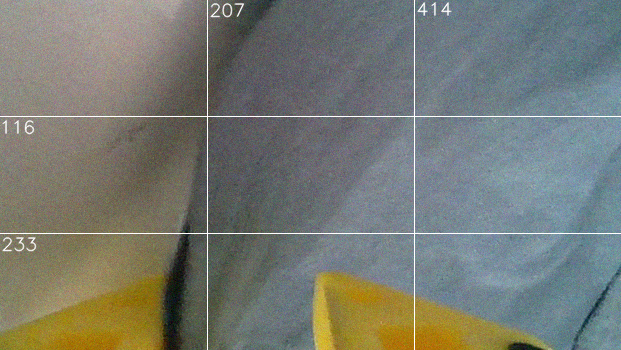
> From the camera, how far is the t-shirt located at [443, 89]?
9 cm.
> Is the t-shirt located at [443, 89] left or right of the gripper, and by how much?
4 cm to the right.
